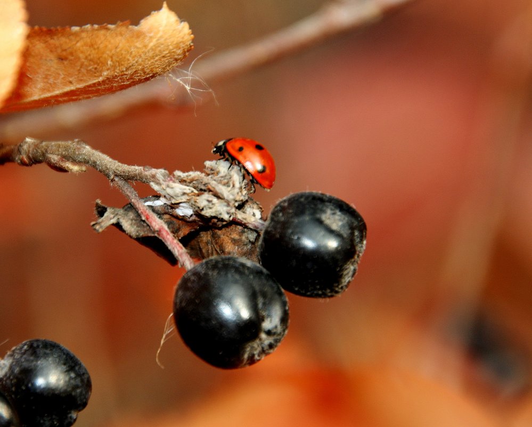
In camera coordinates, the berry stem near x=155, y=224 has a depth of 7.2 centimetres.
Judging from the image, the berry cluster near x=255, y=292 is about 1.8 centimetres long.
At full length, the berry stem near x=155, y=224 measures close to 1.0 centimetres.
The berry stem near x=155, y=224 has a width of 0.1 centimetres.
